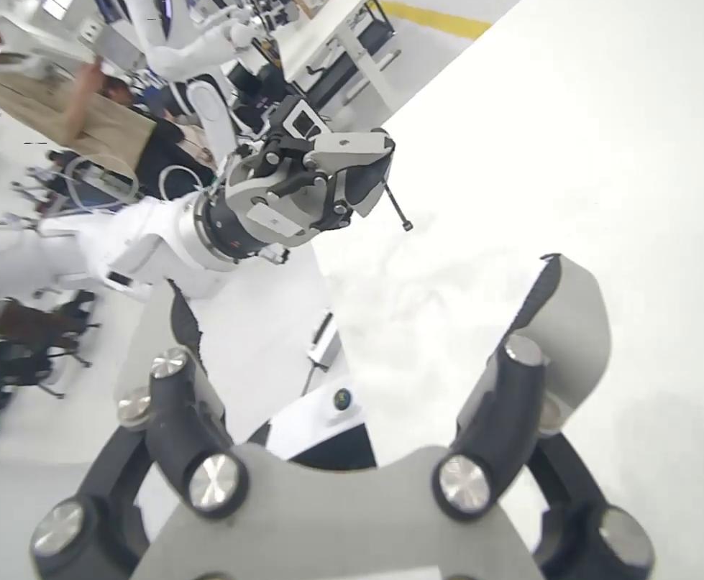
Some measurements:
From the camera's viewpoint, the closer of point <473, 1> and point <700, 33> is point <700, 33>.
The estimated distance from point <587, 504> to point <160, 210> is 0.328 m.
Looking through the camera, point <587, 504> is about 0.070 m away.
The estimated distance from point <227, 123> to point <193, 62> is 0.372 m.
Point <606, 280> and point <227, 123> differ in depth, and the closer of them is point <606, 280>.
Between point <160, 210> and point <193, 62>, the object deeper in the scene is point <193, 62>.
